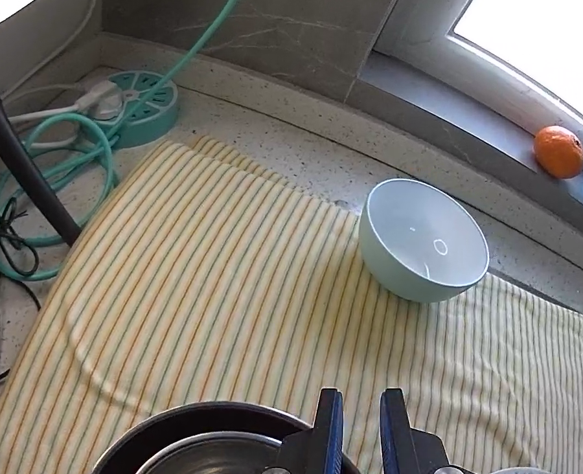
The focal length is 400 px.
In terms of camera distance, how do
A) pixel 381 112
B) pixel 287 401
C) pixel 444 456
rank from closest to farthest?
pixel 444 456 → pixel 287 401 → pixel 381 112

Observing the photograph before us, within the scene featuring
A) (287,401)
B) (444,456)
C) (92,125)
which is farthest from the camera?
(92,125)

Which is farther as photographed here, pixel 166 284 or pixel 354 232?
pixel 354 232

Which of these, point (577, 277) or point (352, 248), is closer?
point (352, 248)

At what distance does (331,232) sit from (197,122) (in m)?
0.220

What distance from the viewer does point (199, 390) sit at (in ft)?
0.768

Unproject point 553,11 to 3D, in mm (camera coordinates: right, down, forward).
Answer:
(330, -328, 395)

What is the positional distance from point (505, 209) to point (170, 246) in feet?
1.325

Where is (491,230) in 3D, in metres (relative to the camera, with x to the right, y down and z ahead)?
(0.251, -0.014, 0.463)

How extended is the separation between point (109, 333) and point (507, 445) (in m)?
0.308

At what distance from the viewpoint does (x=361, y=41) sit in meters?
0.392

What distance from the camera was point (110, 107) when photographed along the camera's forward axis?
1.192ft

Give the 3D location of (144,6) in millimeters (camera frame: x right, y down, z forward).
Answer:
(-196, -294, 421)

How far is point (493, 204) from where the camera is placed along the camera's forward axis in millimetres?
465

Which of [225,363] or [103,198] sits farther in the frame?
[103,198]

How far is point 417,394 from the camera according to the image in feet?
0.858

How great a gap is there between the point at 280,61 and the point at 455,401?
39.9cm

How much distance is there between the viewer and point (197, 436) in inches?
6.33

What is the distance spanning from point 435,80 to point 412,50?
0.053 metres

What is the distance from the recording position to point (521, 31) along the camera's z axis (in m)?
0.435

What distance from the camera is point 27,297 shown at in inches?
10.69

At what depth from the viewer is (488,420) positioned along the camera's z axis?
0.259 metres

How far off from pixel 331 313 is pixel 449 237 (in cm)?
12.4
